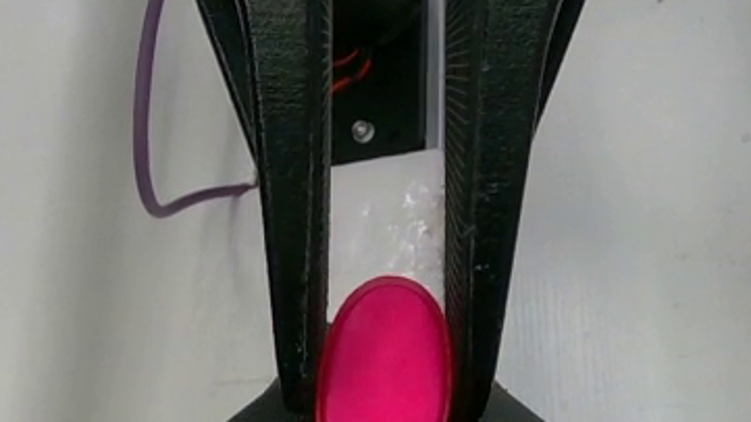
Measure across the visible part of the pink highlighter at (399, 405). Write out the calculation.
Actual size ≈ 1.6 cm
Opposite edges: (316, 392), (448, 414)
Apparent size = sqrt((448 - 316)^2 + (414 - 392)^2) = 134 px
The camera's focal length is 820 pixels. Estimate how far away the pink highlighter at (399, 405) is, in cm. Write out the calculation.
Depth = focal length * actual size / apparent size = 820 * 1.6 / 134 = 9.8 cm
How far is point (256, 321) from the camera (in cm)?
47.2
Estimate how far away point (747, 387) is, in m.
0.364
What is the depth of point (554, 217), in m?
0.429
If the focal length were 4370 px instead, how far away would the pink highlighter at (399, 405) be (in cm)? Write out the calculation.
Depth = focal length * actual size / apparent size = 4370 * 1.6 / 134 = 52.2 cm
